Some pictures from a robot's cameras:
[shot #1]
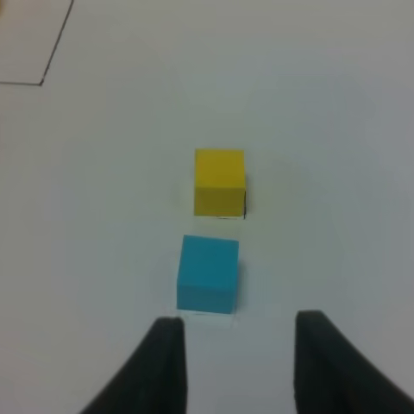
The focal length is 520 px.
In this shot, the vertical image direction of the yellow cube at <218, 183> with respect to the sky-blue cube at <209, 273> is up.
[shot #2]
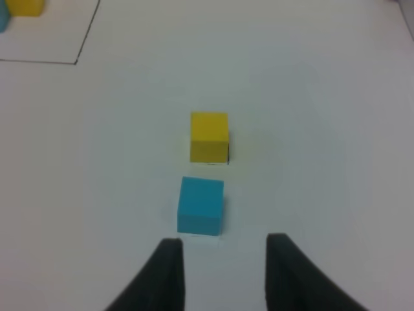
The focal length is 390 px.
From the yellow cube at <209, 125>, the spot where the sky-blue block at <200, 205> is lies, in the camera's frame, 0.8 centimeters left, 7.8 centimeters down and 5.7 centimeters back.
